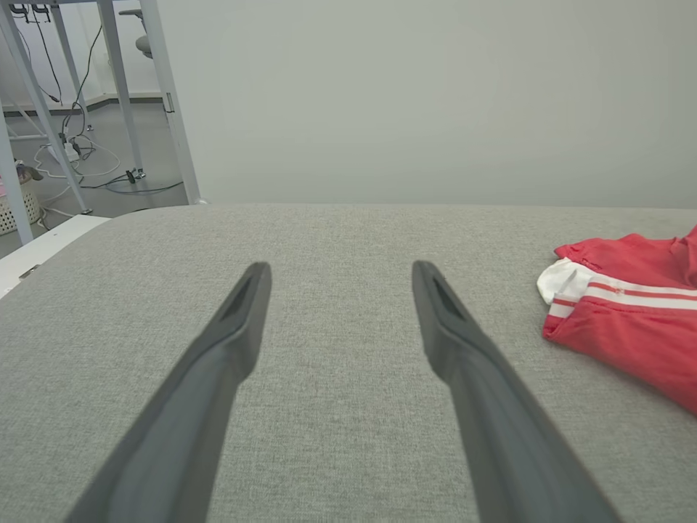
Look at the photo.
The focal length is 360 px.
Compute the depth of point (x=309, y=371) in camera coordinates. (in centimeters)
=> 23.7cm
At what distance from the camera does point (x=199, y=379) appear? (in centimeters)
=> 6.6cm
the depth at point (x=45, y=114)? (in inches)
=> 40.6in
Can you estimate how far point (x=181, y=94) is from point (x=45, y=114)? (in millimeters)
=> 808mm
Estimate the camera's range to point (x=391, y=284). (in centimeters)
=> 30.8cm
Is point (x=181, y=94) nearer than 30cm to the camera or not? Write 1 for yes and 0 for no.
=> 0
